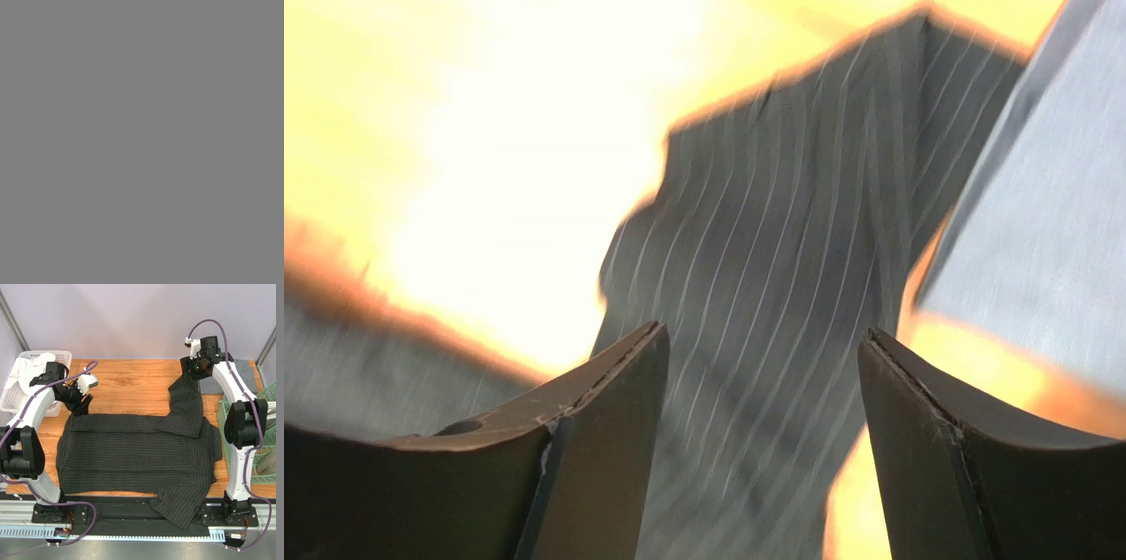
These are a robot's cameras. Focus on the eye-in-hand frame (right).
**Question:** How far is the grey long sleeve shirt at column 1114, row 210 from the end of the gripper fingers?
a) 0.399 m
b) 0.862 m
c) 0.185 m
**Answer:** c)

